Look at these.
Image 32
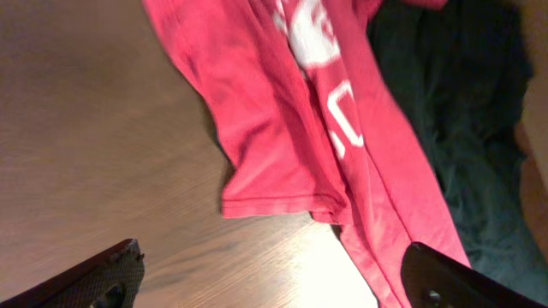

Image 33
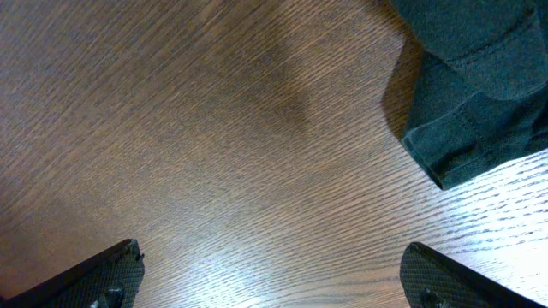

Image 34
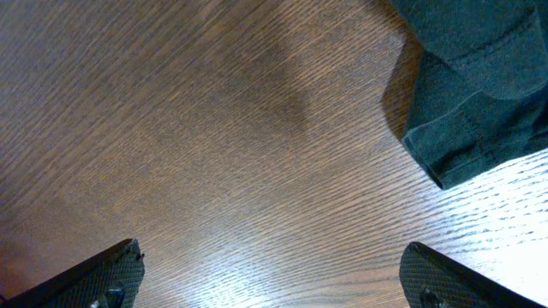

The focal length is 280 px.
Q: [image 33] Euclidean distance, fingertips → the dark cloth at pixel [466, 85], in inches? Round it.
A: 4 inches.
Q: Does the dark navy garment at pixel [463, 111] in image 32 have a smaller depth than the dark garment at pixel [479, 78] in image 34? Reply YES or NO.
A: NO.
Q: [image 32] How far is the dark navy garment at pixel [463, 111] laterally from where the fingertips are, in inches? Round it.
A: Right by 8 inches.
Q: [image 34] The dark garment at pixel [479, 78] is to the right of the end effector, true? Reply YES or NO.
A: YES.
